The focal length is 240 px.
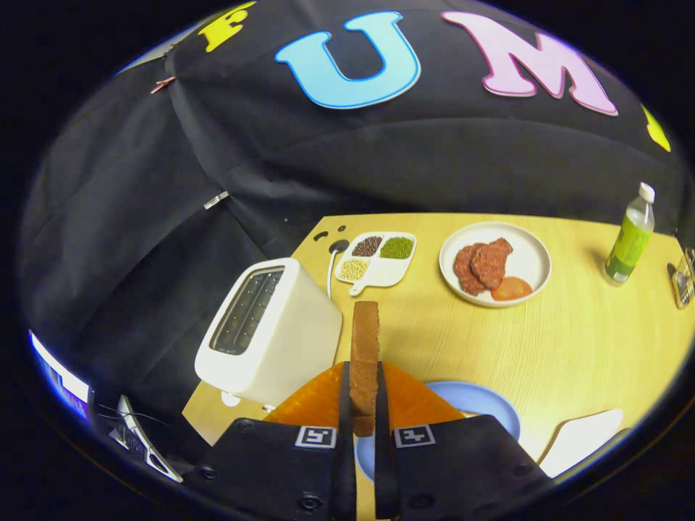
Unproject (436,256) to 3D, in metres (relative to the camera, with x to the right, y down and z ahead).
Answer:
(0.176, -0.010, 0.447)

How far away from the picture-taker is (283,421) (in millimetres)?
72

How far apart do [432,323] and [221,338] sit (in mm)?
299

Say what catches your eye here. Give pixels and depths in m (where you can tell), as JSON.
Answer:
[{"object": "green bottle", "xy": [628, 243]}, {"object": "white divided dish", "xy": [377, 261], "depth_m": 0.464}, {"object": "wooden table", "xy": [583, 339]}, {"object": "light blue plate", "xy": [487, 401], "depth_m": 0.199}, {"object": "white toaster", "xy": [269, 329], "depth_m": 0.229}, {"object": "white plate", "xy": [529, 257], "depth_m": 0.343}]

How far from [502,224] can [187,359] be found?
1.067m

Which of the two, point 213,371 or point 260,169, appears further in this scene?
point 260,169

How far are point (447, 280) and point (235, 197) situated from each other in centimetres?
81.5

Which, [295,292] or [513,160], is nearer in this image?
[295,292]

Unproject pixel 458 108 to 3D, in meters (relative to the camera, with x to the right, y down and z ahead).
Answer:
(0.214, -0.360, 0.345)

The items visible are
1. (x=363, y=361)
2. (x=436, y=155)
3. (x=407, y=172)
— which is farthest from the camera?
(x=407, y=172)

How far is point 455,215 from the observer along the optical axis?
1.734 feet

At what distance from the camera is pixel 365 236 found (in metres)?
0.550

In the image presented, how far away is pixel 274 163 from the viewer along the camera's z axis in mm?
682

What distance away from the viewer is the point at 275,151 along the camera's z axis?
2.093 feet

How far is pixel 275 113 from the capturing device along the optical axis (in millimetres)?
520

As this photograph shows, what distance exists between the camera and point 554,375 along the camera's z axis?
0.185m

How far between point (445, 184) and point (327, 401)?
0.561 meters

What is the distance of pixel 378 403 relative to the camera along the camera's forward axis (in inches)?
3.46
